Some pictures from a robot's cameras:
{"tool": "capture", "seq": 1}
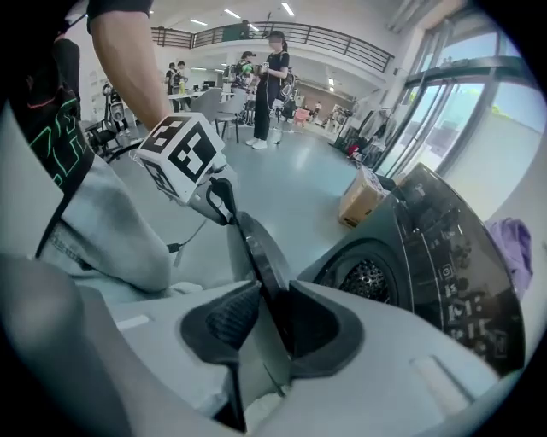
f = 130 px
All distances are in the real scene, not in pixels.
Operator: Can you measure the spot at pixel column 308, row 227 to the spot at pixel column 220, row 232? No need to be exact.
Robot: about 75 cm
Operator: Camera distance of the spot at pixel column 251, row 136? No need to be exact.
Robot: about 227 cm
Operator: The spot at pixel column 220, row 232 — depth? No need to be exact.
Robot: about 93 cm
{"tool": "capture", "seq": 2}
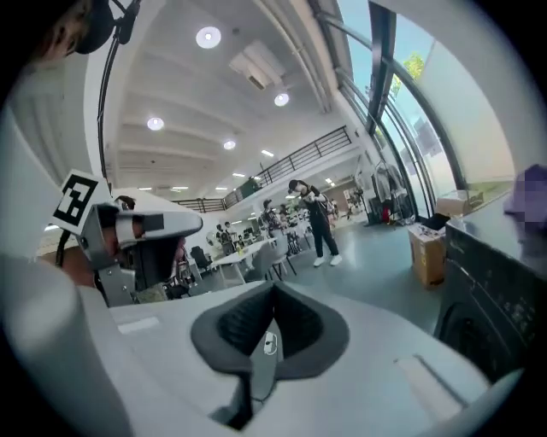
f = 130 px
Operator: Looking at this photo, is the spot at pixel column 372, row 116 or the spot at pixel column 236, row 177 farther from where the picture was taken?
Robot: the spot at pixel column 236, row 177
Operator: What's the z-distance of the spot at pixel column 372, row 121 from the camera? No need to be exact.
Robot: about 223 cm
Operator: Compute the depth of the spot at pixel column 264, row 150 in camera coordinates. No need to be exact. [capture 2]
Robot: about 541 cm
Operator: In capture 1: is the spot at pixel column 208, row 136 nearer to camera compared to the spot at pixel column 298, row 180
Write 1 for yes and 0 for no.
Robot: 1
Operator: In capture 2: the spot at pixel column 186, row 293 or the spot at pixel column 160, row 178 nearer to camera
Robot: the spot at pixel column 186, row 293
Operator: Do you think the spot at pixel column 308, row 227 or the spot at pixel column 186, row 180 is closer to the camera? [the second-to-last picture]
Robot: the spot at pixel column 186, row 180
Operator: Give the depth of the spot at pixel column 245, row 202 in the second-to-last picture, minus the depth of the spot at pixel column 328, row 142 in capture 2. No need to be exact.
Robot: -313 cm
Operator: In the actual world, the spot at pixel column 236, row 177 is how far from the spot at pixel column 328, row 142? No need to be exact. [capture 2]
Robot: about 467 cm
